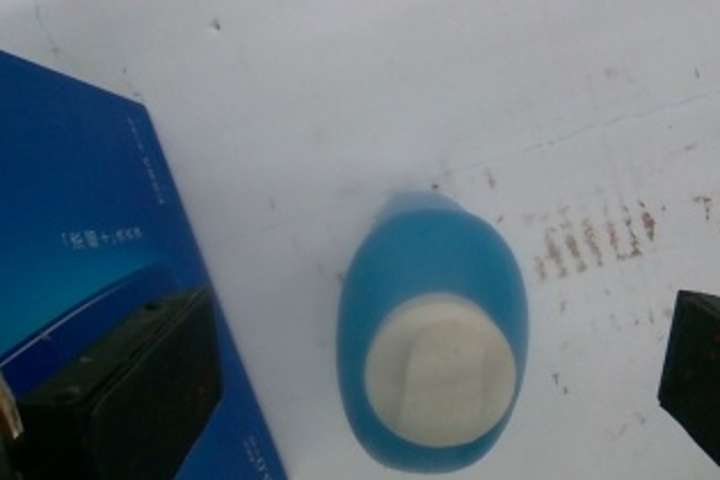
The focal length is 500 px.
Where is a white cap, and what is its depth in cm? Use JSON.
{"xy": [437, 371], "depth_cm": 10.0}
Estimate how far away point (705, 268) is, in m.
0.290
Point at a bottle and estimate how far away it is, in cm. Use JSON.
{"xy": [430, 264], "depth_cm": 12.1}
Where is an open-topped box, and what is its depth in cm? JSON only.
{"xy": [51, 206], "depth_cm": 17.9}
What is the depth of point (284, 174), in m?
0.283
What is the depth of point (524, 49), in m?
0.269
